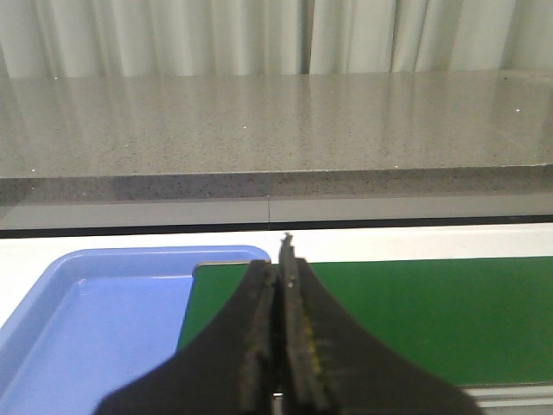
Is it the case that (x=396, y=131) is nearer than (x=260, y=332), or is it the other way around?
(x=260, y=332)

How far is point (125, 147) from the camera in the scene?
0.645 meters

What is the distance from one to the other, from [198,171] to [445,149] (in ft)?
1.200

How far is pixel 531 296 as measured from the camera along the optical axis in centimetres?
38.4

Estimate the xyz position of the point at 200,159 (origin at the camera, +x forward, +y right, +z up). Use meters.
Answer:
(0.604, -0.108, 0.044)

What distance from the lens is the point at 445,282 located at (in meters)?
0.401

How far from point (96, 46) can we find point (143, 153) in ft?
1.775

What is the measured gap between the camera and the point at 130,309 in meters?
0.467

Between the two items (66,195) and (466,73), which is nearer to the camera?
(66,195)

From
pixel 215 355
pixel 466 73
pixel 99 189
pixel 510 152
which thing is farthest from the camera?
pixel 466 73

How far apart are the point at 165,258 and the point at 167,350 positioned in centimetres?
12.0

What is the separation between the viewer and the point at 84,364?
1.320 ft

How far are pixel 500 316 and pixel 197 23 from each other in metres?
0.889

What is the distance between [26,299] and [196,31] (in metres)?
0.755

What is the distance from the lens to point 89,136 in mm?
688

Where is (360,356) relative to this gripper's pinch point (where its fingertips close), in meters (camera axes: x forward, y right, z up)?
(-0.049, 0.014, 0.007)

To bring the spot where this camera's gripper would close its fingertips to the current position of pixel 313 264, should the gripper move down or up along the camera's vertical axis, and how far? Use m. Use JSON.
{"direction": "down", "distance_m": 0.042}

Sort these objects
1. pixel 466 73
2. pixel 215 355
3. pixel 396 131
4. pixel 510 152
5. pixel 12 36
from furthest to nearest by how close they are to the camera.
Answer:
pixel 466 73 > pixel 12 36 > pixel 396 131 > pixel 510 152 > pixel 215 355

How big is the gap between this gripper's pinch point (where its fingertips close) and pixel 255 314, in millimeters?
36

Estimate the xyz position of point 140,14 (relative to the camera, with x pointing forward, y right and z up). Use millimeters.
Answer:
(984, -313, 403)

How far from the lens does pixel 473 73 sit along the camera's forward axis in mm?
1113

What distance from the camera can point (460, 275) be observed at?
16.15 inches

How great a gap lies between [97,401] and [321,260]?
0.952 ft

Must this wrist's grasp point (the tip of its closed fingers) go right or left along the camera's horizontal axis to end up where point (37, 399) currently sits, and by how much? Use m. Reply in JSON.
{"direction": "left", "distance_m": 0.206}

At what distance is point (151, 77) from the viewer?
41.54 inches

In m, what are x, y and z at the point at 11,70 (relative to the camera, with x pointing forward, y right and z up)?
(1.036, -0.639, 0.289)

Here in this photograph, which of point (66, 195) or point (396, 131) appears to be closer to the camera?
point (66, 195)
